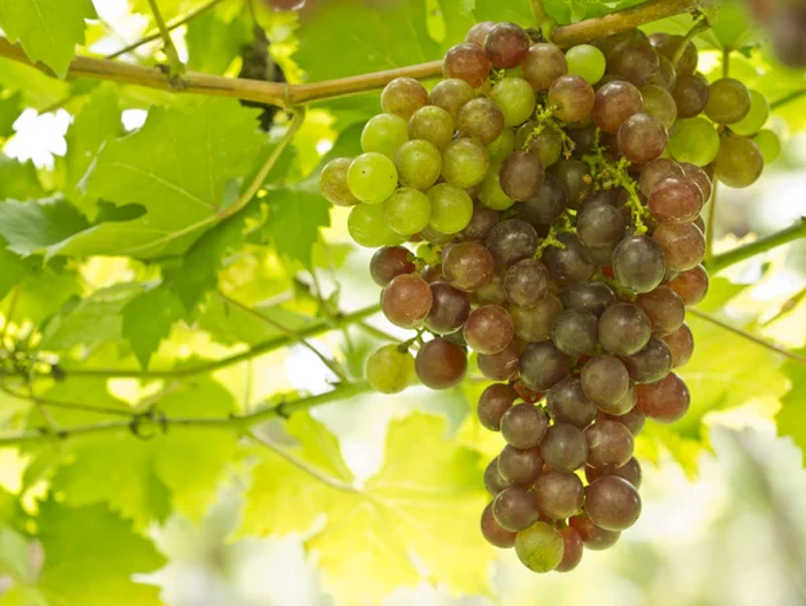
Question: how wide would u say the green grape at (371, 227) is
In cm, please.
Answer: About 1.6 centimetres

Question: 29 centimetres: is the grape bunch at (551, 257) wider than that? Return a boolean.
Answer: False

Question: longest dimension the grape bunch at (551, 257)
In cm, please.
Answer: About 18.9 centimetres

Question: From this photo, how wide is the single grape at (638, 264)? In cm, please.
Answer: About 2.0 centimetres

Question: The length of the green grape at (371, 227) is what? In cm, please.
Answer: About 2.2 centimetres

